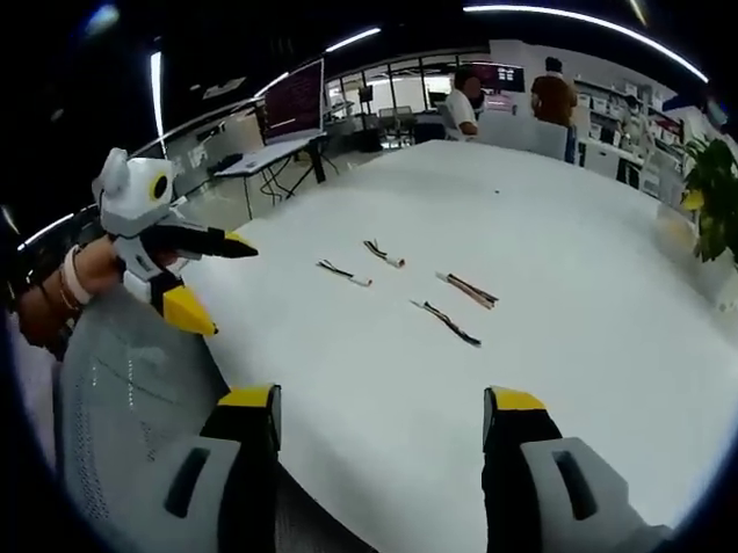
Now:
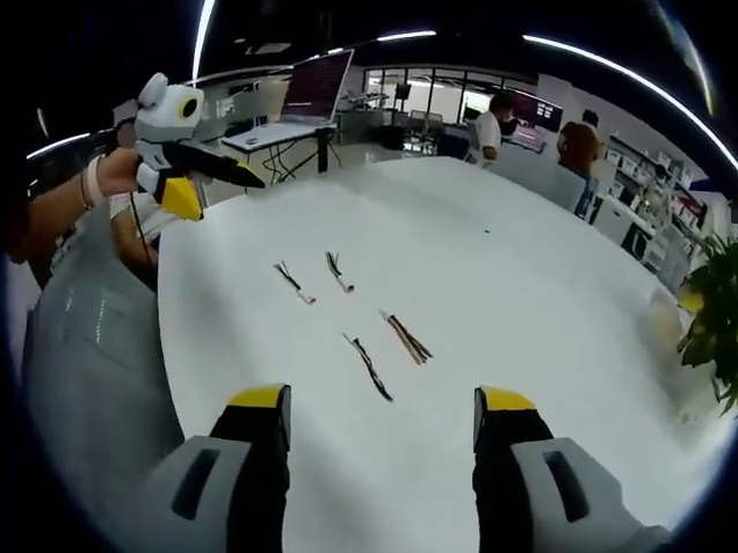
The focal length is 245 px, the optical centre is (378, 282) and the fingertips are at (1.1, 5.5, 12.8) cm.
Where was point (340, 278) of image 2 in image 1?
[387, 258]
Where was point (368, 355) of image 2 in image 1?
[443, 313]
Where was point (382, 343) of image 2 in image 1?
[450, 299]
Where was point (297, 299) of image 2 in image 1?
[353, 285]
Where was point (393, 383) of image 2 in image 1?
[475, 329]
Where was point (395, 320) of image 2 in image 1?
[453, 277]
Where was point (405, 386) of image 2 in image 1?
[486, 329]
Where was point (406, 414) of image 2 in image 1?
[496, 352]
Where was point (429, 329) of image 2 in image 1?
[487, 278]
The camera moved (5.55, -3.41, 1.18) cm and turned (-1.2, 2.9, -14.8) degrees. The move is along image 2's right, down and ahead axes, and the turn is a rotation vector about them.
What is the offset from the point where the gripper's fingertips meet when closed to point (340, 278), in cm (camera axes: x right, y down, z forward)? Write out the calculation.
Match in image 1: (387, 258)
Lens distortion: small
Corrected for the turn = (387, 258) rotated by (1.2, -2.9, 14.8) degrees = (381, 254)
Parallax in x = 381 - 340 = 41 px
Pixels from centre = 381 - 378 = 3 px
Depth = (focal length × move right - pixels from centre × move ahead) / parallax = (245 × 5.55 - 3 × 1.18) / 41 = (1359.75 - 3.54) / 41 = 1356.21 / 41 = 33.1 cm
Right of the camera = (x - centre x) × depth / focal length = (340 - 378) × 33.1 / 245 = -5.1 cm
Down from the camera = (y - centre y) × depth / focal length = (278 - 282) × 33.1 / 245 = -0.5 cm
Offset = (right, down, depth) - fingertips = (-5.1, -0.5, 33.1) - (1.1, 5.5, 12.8) = (-6.2, -6.0, 20.3) cm
Is that point where the fingertips would close? no
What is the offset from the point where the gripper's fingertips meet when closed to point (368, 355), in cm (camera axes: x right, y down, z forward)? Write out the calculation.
Match in image 1: (443, 313)
Lens distortion: small
Corrected for the turn = (443, 313) rotated by (1.2, -2.9, 14.8) degrees = (421, 321)
Parallax in x = 421 - 368 = 53 px
Pixels from centre = 421 - 378 = 43 px
Depth = (focal length × move right - pixels from centre × move ahead) / parallax = (245 × 5.55 - 43 × 1.18) / 53 = (1359.75 - 50.74) / 53 = 1309.01 / 53 = 24.7 cm
Right of the camera ≈ -1.1 cm
Down from the camera ≈ 7.6 cm
Offset = (right, down, depth) - fingertips = (-1.1, 7.6, 24.7) - (1.1, 5.5, 12.8) = (-2.2, 2.1, 11.9) cm
Is that point where the fingertips would close? no
